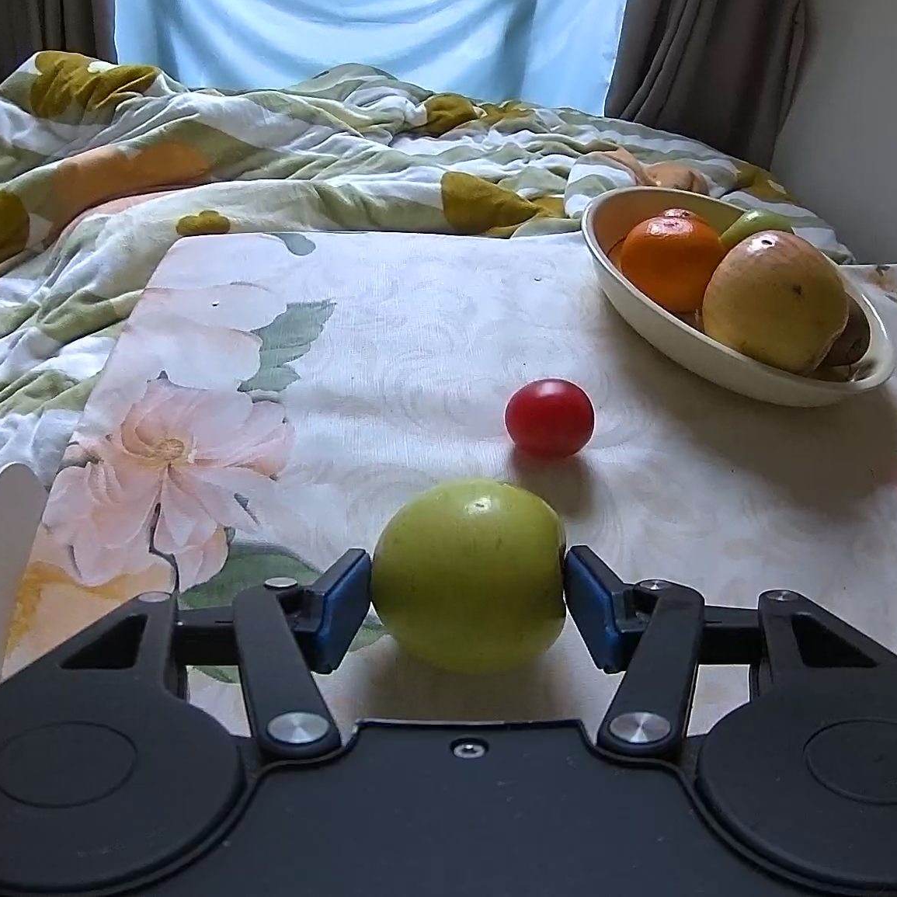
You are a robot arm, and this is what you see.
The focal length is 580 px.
- Comparing closeness to the camera, which of these claims is accurate: the orange @ <669, 257> is nearer or the green apple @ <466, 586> is nearer?
- the green apple is nearer
- If this photo were printed on thin paper and viewed from the printed side, on which side would the bowl @ <613, 215> be: left or right?
- right
- A person stands across from the camera looking straight at it. To that person, is the green apple on the left or right side of the orange @ <669, 257>?
- right
- If the two vertical halves of the frame changed places, would the part of the bowl @ <613, 215> be found to the left of the centre line?
- yes
- After a horizontal mirror of the image, is the green apple found to the right or left of the orange @ <669, 257>?
- right
- If the green apple and the orange @ <669, 257> were lined up directly in front of the lens without changing how far each is from it, which would stay fully visible, the orange @ <669, 257> or the green apple?
- the green apple
